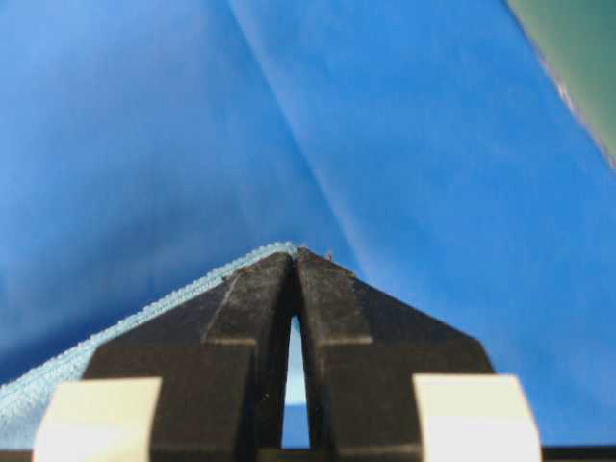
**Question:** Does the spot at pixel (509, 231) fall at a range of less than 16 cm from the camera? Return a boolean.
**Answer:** False

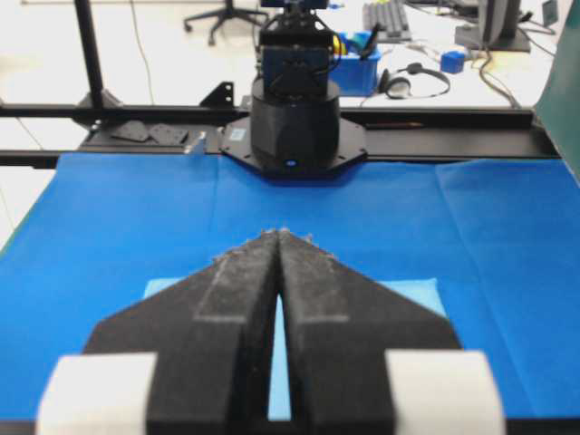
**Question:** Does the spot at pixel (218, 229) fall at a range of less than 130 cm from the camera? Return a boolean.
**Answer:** True

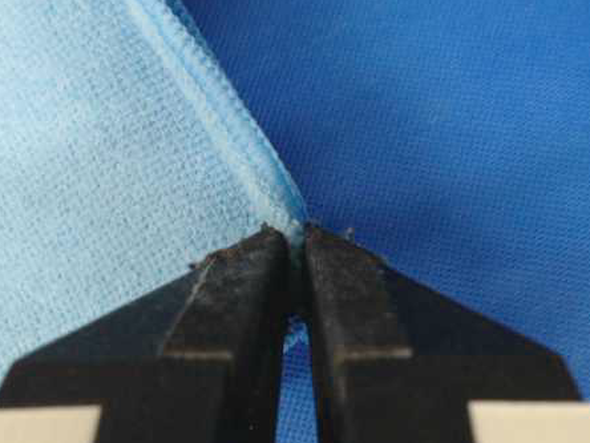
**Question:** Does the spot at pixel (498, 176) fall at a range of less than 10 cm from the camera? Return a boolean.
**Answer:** False

